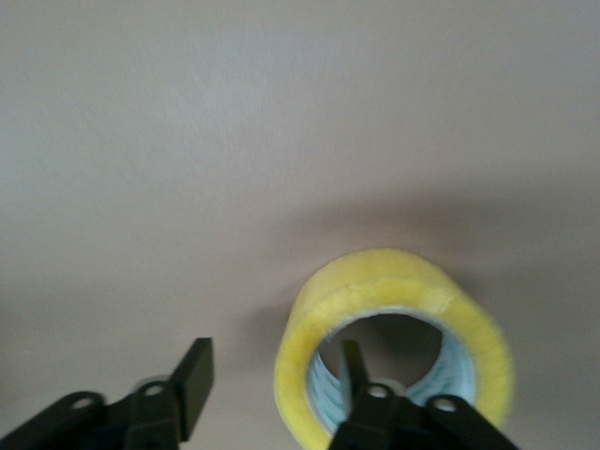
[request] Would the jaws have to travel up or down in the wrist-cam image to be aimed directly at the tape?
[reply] Camera frame says up.
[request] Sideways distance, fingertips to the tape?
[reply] Approximately 1.6 inches right.
